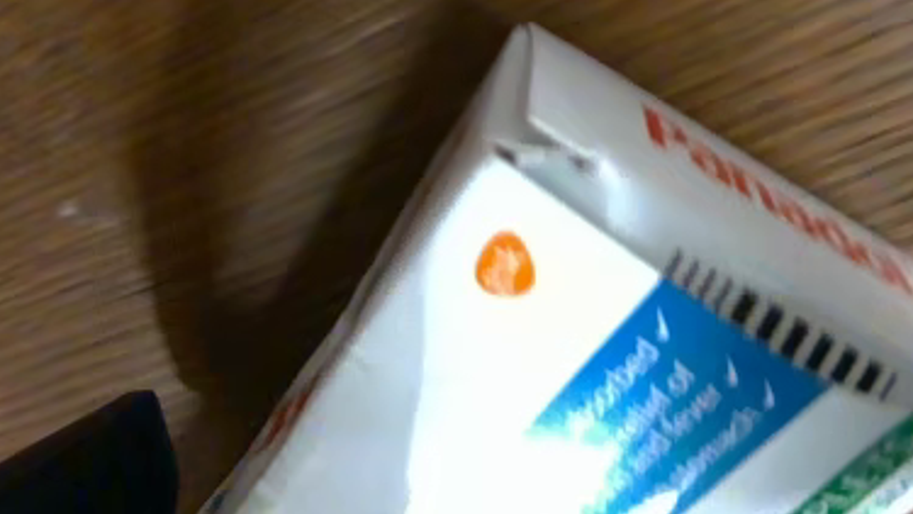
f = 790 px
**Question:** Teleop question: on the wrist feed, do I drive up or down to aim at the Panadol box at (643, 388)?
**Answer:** up

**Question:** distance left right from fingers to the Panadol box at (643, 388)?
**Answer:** right 0.8 centimeters

